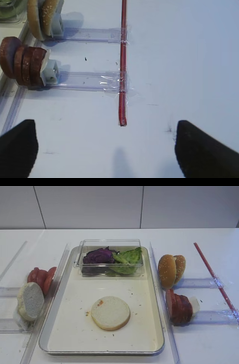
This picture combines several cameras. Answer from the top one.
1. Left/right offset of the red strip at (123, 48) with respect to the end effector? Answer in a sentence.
For the fingers to line up with the red strip at (123, 48), the hand should shift 3.3 cm right.
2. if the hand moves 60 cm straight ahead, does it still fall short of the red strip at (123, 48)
no
